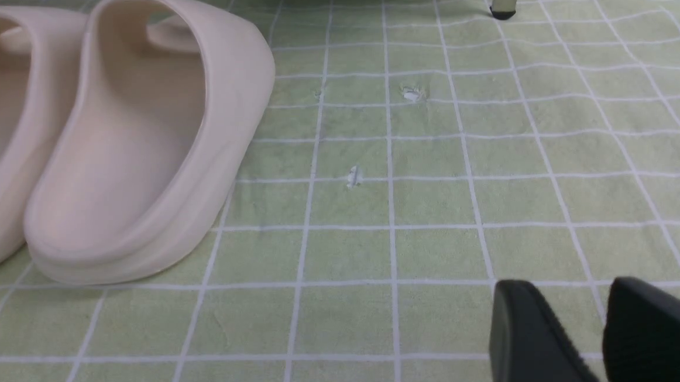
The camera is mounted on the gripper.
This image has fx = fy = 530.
<question>What is the depth value of the point at (608, 268) in centimeters? Roughly is fine. Don't use digits.</question>
<answer>twenty-seven centimetres</answer>
<question>Is the camera closer to the point at (519, 62) than to the point at (467, 218)? (yes/no)</question>
<answer>no</answer>
<question>What's the camera's distance to the point at (635, 237) in centimeters? Roughly is fine. Don't use digits.</question>
<answer>twenty-nine centimetres</answer>
<question>Compare the point at (456, 247) with the point at (73, 35): which one is closer to the camera?</question>
<answer>the point at (456, 247)</answer>
<question>Estimate the camera's range to the point at (130, 284). In centimeters, please. Roughly is fine. Don't use digits.</question>
<answer>thirty centimetres</answer>
<question>Judging from the image, how far is the point at (456, 247) from the point at (130, 284) in centimeters? Roughly is fine. Don't use digits.</question>
<answer>eighteen centimetres</answer>
<question>Length of the straight line joining the point at (519, 62) and the point at (635, 237) in centimeters? Roughly is fine. Don't use digits.</question>
<answer>twenty centimetres</answer>
